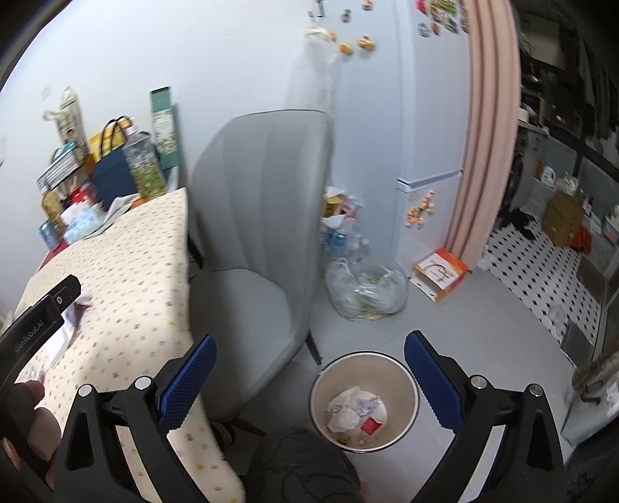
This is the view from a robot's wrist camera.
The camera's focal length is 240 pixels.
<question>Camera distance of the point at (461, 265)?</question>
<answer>1.11 m</answer>
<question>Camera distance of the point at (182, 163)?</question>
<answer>0.89 m</answer>
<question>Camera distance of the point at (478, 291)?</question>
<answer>1.08 m</answer>
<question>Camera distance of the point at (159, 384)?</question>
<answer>0.06 m</answer>
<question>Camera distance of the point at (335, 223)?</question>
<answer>1.04 m</answer>
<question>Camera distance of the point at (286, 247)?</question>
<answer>0.53 m</answer>
